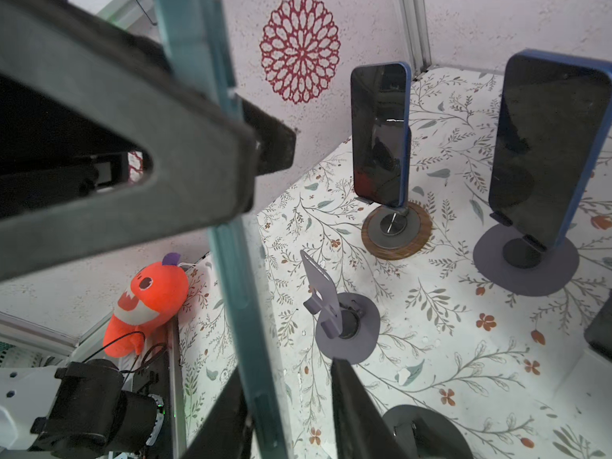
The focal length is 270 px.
Q: what is distance of the point at (358, 415) to the camera
In metres, please. Number only.
A: 0.069
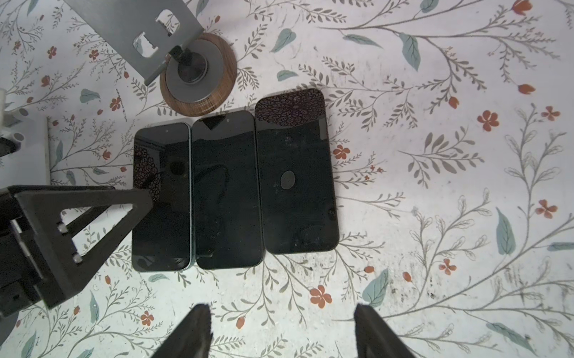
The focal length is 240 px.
Q: what is distance of the point at (314, 39) to the camera
In metres, please. Number only.
A: 0.256
